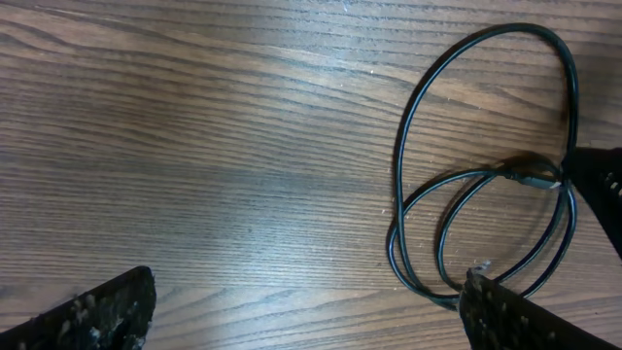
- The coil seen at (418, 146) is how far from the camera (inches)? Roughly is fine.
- 8 in
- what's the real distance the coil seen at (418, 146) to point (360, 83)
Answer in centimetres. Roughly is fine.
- 6 cm
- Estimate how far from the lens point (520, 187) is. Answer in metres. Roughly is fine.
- 0.23 m
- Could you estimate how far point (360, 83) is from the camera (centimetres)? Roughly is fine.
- 19 cm
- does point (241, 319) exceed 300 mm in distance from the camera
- no
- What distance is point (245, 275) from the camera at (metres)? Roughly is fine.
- 0.22 m
